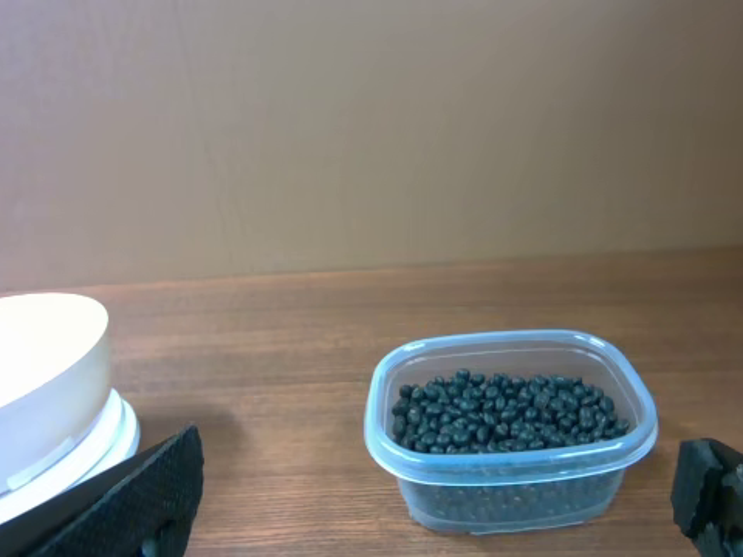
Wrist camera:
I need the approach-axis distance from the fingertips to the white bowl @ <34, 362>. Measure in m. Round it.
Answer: 0.23 m forward.
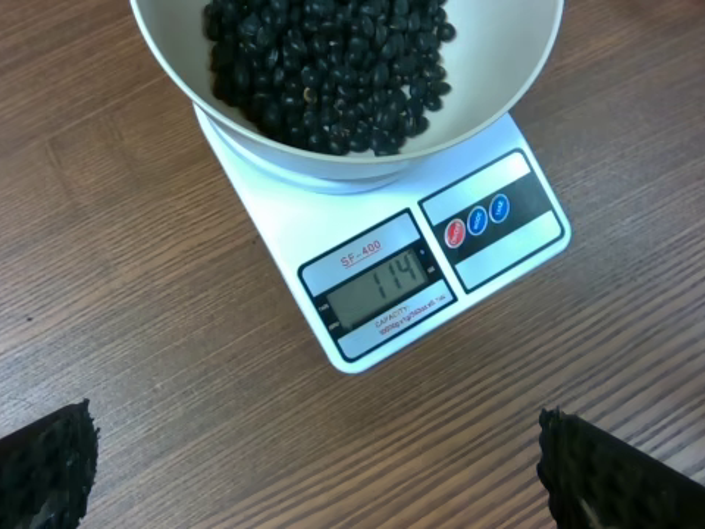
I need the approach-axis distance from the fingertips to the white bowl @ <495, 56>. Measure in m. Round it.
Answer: 0.16 m forward.
